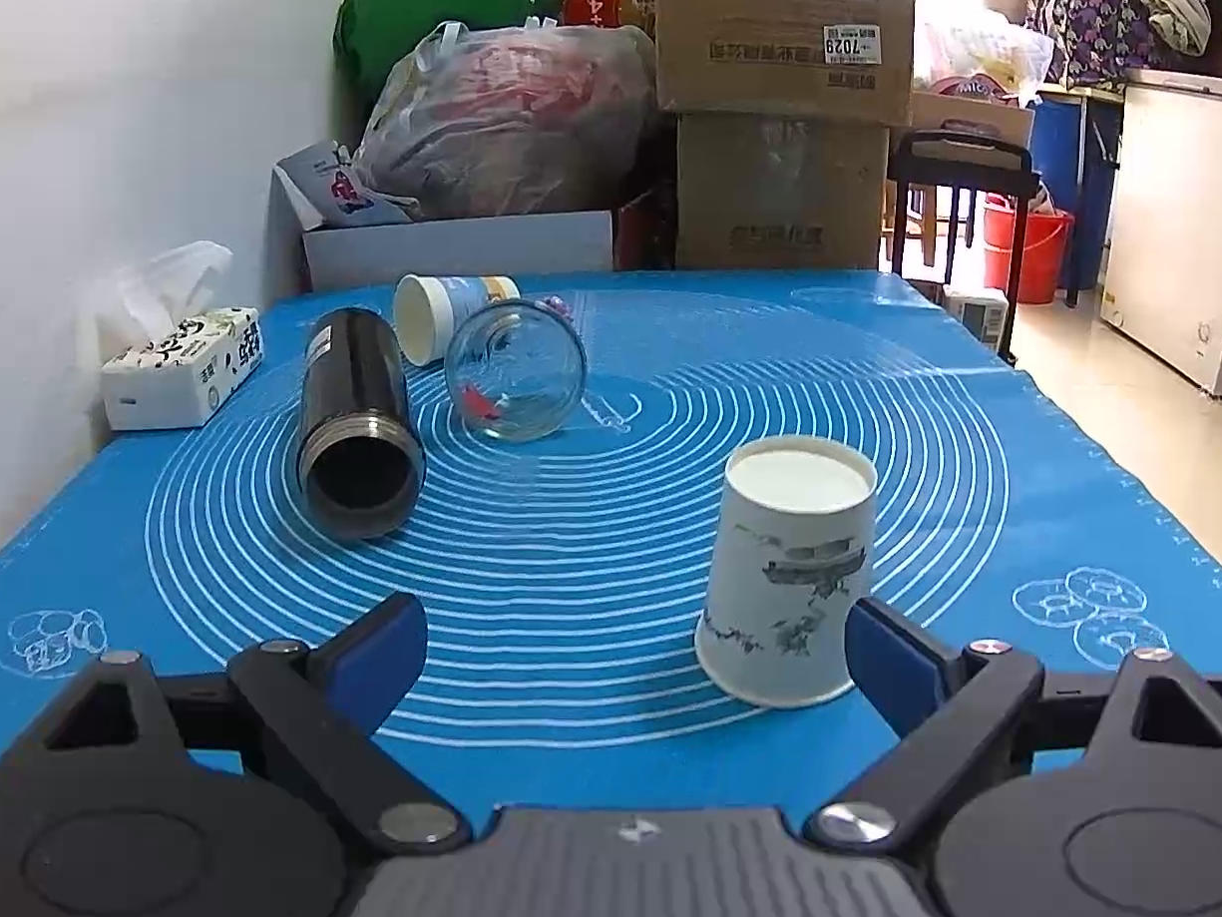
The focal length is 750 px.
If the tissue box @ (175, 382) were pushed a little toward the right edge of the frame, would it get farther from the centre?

no

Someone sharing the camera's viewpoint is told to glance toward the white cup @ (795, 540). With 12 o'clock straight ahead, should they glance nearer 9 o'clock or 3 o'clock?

3 o'clock

